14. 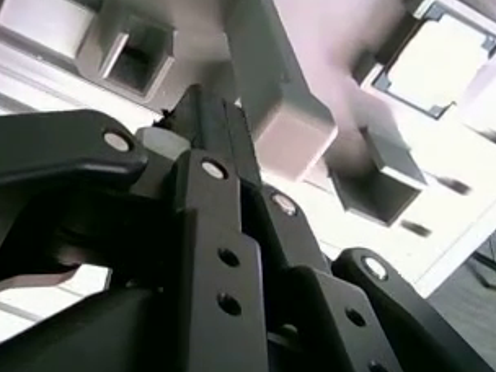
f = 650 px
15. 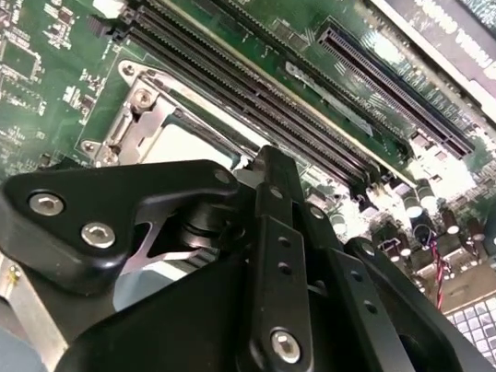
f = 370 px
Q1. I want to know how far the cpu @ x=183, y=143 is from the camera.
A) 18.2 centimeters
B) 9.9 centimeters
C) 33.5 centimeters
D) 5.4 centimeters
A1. A) 18.2 centimeters

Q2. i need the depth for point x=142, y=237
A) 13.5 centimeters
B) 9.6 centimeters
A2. B) 9.6 centimeters

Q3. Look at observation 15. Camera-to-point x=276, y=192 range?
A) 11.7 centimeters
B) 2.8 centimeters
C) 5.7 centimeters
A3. A) 11.7 centimeters

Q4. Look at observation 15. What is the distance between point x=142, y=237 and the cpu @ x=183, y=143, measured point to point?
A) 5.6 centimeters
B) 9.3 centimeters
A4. B) 9.3 centimeters

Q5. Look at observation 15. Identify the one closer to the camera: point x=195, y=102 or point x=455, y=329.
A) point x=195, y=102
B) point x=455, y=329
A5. B) point x=455, y=329

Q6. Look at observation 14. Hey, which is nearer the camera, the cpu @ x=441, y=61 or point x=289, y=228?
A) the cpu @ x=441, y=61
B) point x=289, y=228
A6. B) point x=289, y=228

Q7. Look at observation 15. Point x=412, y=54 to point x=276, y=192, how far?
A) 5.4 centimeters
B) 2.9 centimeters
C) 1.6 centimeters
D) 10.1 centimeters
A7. A) 5.4 centimeters

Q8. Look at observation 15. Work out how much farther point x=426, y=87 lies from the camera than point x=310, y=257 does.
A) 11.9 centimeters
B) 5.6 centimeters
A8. B) 5.6 centimeters

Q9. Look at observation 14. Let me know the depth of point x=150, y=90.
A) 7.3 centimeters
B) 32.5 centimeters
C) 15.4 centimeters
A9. B) 32.5 centimeters

